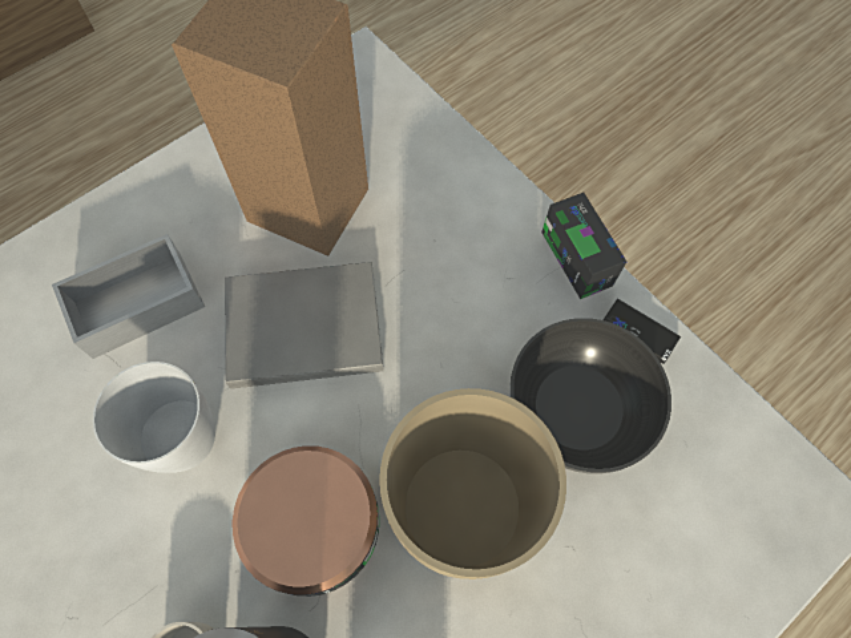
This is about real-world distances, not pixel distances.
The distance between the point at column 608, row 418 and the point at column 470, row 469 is 10.0 cm.
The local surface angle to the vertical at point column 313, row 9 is 90 deg.
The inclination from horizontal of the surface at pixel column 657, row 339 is 0 deg.
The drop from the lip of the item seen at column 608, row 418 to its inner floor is 3.3 cm.
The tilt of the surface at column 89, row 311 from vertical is 90 deg.
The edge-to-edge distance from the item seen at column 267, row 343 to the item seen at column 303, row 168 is 1.5 cm.
